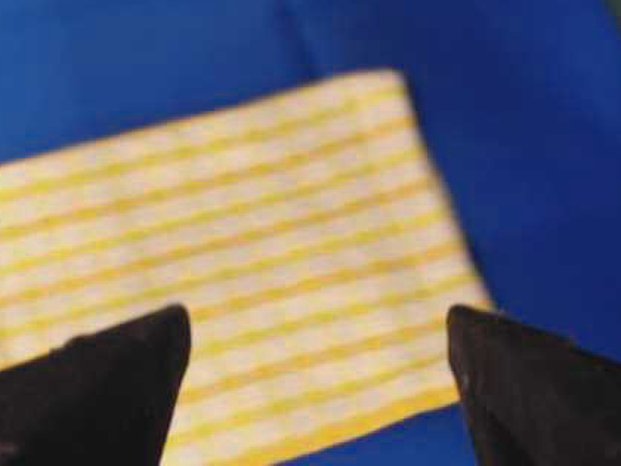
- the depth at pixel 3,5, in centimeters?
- ~40.2cm
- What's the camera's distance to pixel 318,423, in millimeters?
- ~329mm
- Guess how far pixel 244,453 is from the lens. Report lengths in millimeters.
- ~323mm
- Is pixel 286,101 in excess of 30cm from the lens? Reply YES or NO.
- YES
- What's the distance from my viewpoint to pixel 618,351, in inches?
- ~13.8in
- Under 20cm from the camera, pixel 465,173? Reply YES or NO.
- NO
